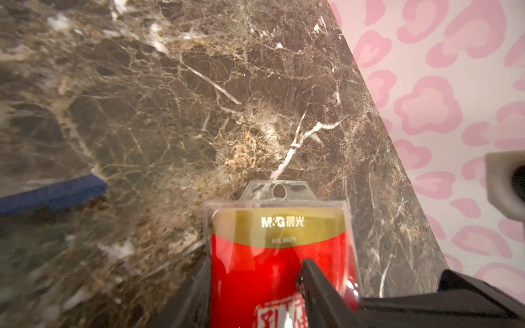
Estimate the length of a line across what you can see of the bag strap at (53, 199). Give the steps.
True size ≈ 1.0 cm
Opposite edges: (49, 185), (56, 210)
Size in the image = √((56 − 49)² + (210 − 185)²) = 26 px
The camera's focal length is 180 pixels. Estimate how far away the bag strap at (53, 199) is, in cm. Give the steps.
Distance = focal length × true size / size in the image = 180 × 1.0 / 26 = 6.9 cm
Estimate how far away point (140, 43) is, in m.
0.109
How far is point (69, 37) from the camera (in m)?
0.090
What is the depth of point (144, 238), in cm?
8.8
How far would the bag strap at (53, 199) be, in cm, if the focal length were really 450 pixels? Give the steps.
Distance = focal length × true size / size in the image = 450 × 1.0 / 26 = 17.3 cm
